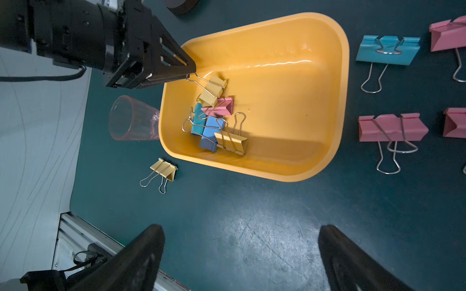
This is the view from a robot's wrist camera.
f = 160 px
**Question:** If the pink clip at (371, 133) were exchanged with the blue clip at (207, 142), would the pink clip at (371, 133) have to travel rightward in the camera's view? Return JSON.
**Answer:** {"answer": "no"}

**Question:** If a scanner swept across the photo starting from its left edge, which would it reach first, the pink clip at (371, 133) or the blue clip at (207, 142)? Return JSON.
**Answer:** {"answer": "the blue clip"}

**Question:** To get the yellow binder clip at (230, 141) sliding away from the teal binder clip at (382, 45), which side of it do I hit, left or right, camera view? Return JSON.
**Answer:** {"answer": "right"}

**Question:** If a lamp at the camera lit two equally pale objects, which would get less light, the teal binder clip at (382, 45) or the blue clip at (207, 142)? Return JSON.
**Answer:** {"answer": "the blue clip"}

**Question:** If someone behind the camera can't find the teal binder clip at (382, 45), should I say check to the right or left of the yellow binder clip at (230, 141)? Return JSON.
**Answer:** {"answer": "right"}

